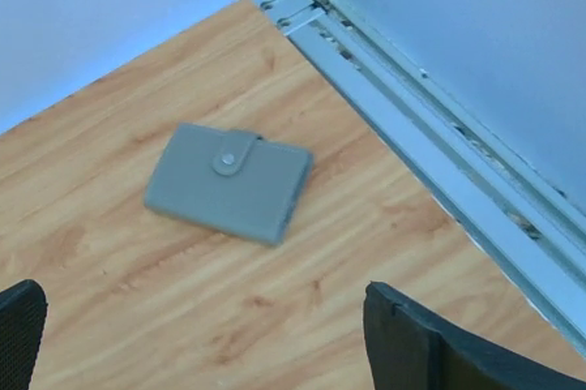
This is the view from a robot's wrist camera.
(1) Estimate the actual length of the card holder.
Solution: 10.9 cm
